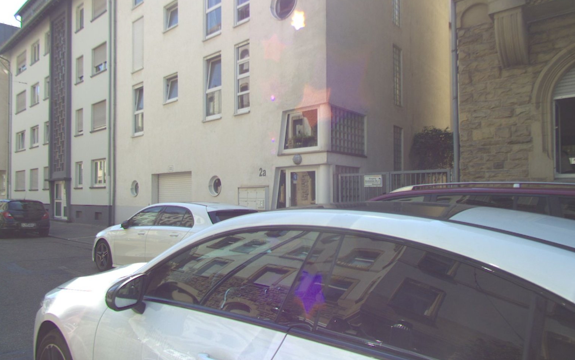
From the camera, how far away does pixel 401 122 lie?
1322 cm

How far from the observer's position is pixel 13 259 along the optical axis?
28.0 ft

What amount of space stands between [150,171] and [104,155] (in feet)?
14.3

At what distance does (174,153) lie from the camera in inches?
542

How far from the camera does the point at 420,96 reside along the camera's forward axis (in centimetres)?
1480

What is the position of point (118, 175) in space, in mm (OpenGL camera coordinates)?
(-7735, 188, -16593)

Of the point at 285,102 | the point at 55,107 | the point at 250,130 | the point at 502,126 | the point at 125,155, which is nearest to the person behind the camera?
the point at 502,126

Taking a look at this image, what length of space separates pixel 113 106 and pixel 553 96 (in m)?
16.6

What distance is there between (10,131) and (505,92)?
32.7m

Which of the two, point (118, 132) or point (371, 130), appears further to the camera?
point (118, 132)

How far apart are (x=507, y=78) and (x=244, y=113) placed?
6909 mm

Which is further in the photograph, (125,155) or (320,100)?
(125,155)

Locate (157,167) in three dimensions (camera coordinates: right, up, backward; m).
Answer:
(-5.22, 0.47, -14.56)

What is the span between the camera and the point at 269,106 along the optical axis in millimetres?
10796

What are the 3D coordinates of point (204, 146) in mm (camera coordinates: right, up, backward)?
(-2891, 1121, -12679)

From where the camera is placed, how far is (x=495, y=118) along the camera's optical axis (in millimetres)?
7263

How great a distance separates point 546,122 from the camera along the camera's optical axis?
6.77m

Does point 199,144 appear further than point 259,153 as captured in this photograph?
Yes

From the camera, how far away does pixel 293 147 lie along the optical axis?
1249 cm

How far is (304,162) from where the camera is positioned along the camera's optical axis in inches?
390

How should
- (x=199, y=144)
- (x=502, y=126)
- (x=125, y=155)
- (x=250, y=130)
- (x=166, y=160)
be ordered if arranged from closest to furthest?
(x=502, y=126)
(x=250, y=130)
(x=199, y=144)
(x=166, y=160)
(x=125, y=155)

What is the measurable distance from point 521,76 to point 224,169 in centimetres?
816

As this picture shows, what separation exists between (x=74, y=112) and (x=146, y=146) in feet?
26.5
